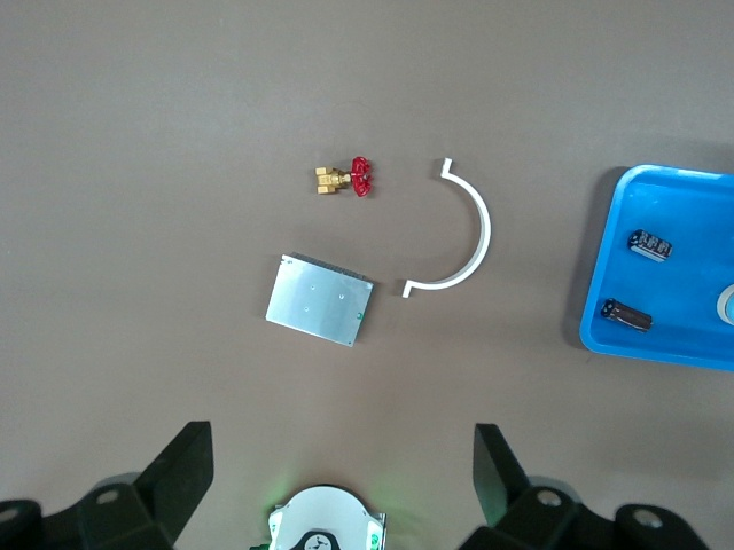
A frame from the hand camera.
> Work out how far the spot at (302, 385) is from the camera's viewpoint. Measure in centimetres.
69.0 centimetres.
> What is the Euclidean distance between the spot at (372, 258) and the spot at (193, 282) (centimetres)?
26.9 centimetres.
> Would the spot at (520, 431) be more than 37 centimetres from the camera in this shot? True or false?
True.
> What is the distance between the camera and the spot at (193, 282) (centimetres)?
65.9 centimetres.
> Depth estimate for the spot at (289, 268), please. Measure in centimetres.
60.9 centimetres.
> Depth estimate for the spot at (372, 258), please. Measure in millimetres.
640 millimetres.
